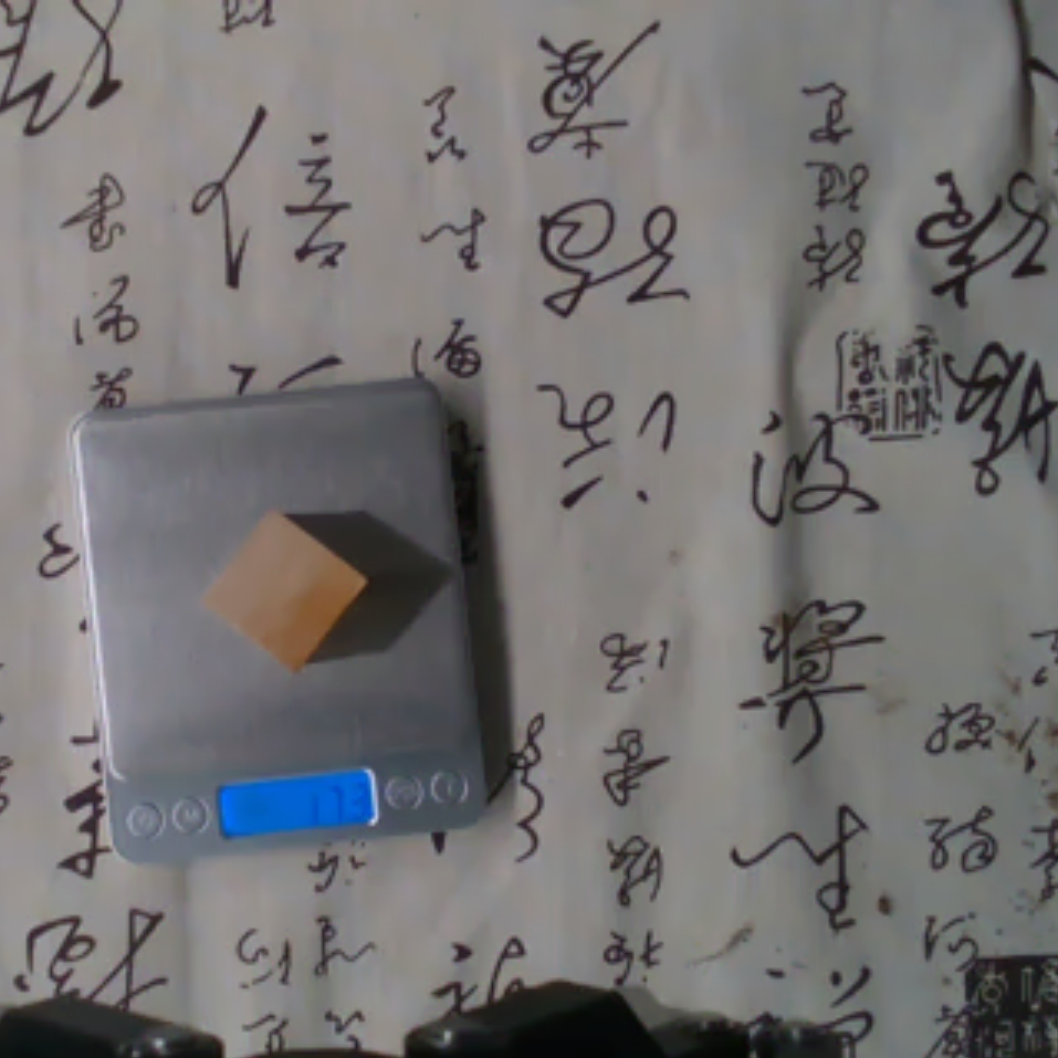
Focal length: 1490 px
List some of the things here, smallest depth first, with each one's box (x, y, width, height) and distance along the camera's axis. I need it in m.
1. wooden cube: [202, 514, 166, 159]; 0.377 m
2. silver digital scale: [73, 378, 411, 484]; 0.409 m

